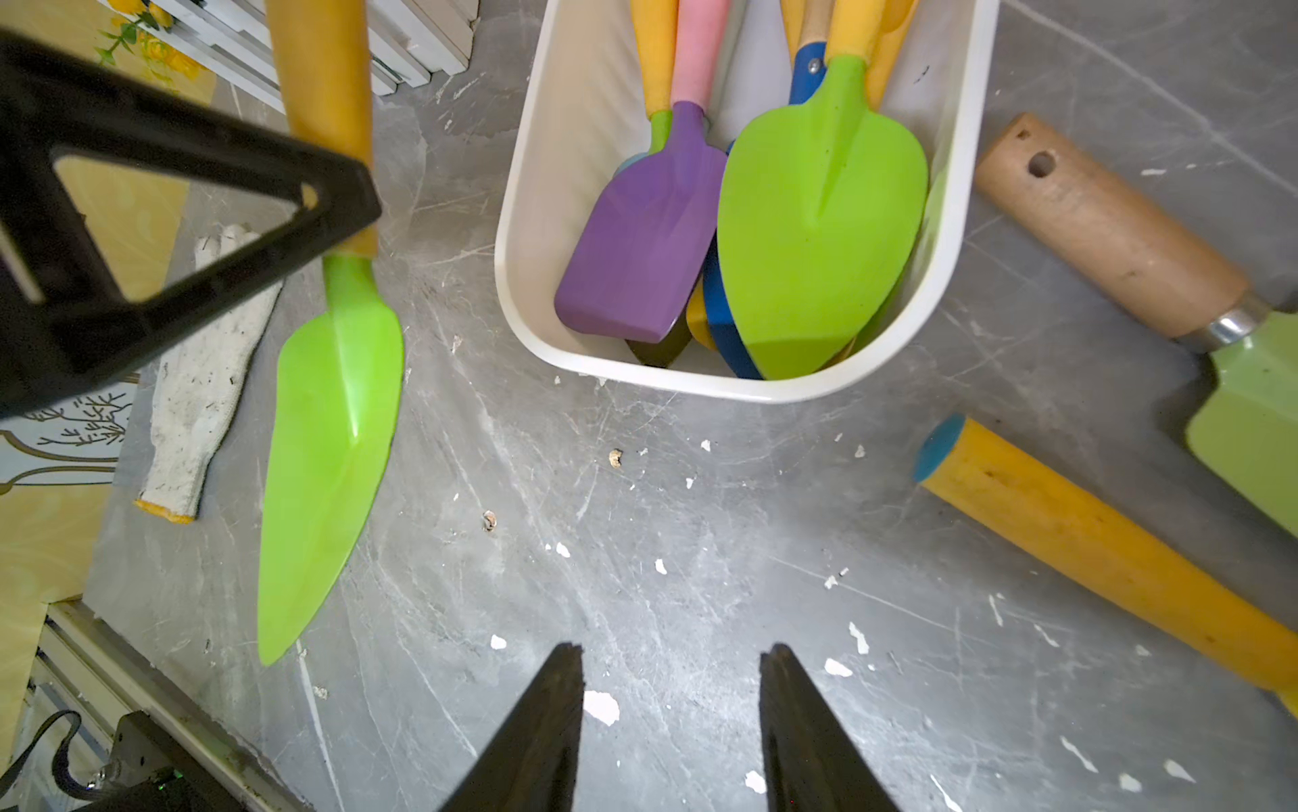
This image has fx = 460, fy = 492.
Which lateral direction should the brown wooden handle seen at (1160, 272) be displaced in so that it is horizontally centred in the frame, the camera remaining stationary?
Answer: left
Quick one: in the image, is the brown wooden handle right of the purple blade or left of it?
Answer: right
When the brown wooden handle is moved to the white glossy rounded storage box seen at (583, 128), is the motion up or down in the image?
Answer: up
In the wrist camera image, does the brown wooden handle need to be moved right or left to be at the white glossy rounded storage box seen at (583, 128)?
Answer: left
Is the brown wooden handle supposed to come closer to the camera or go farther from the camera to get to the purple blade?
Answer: farther
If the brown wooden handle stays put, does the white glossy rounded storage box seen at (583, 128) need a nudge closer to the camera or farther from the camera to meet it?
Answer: closer
